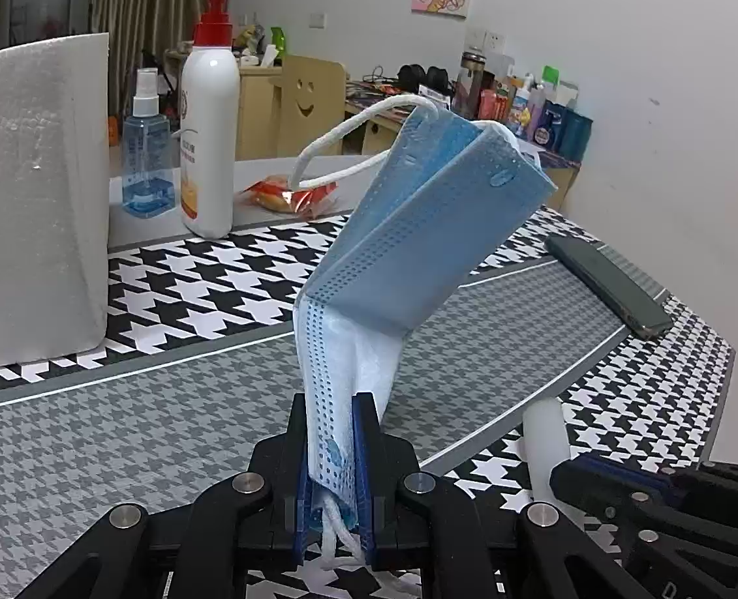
<question>How far away does the folded blue face mask seen at (412, 233) sit from the point where this was shot in mm? Digits only.</question>
<answer>118</answer>
<question>What distance separates the dark phone seen at (609, 291) from the folded blue face mask seen at (412, 233) in mm? Digits only.</question>
<answer>310</answer>
<question>Tell me how far into the scene the blue spray bottle seen at (146, 160) sits, measured from the camera. Use mm. Digits only.</question>
<answer>282</answer>
<question>Can you tell if the white pump bottle seen at (211, 134) is closer to the camera than the dark phone seen at (609, 291)? Write 1 for yes and 0 for no.</question>
<answer>1</answer>
